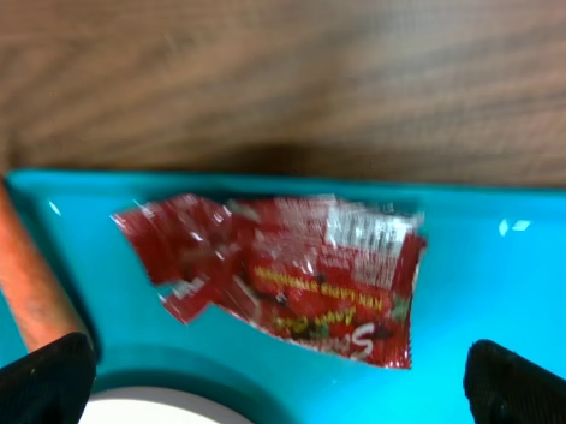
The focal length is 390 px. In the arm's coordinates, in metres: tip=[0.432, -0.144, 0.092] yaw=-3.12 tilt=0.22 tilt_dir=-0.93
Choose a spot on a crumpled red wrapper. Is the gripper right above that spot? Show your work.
Crumpled red wrapper: pixel (280, 276)
Where the gripper would land: (302, 248)
Gap right in the image: about -0.008 m
Gap up in the image: about -0.013 m
Image right, in the arm's axes = (cos(yaw), sin(yaw)) = (cos(-3.12), sin(-3.12)) = (-1.000, -0.022)
Image up, in the arm's axes = (-sin(yaw), cos(yaw)) = (0.022, -1.000)
Move = gap right * image right + gap up * image up = -0.008 * (-1.000, -0.022) + (-0.013) * (0.022, -1.000) = (0.008, 0.013) m
New position = tip + move = (0.432, -0.144) + (0.008, 0.013) = (0.440, -0.131) m
Length of the move = sqrt(0.008^2 + 0.013^2) = 0.015 m
Lined up (within 0.02 m)? 0.015 < 0.02, so yes
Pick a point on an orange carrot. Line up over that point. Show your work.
Orange carrot: pixel (10, 270)
Where the gripper would land: (302, 248)
Gap right in the image: about -0.134 m
Gap up in the image: about -0.016 m
Image right, in the arm's axes = (cos(yaw), sin(yaw)) = (cos(-3.12), sin(-3.12)) = (-1.000, -0.022)
Image up, in the arm's axes = (-sin(yaw), cos(yaw)) = (0.022, -1.000)
Move = gap right * image right + gap up * image up = -0.134 * (-1.000, -0.022) + (-0.016) * (0.022, -1.000) = (0.134, 0.019) m
New position = tip + move = (0.432, -0.144) + (0.134, 0.019) = (0.566, -0.125) m
Length of the move = sqrt(0.134^2 + 0.019^2) = 0.135 m
Lined up before moving (within 0.02 m)? 0.135 >= 0.02, so no
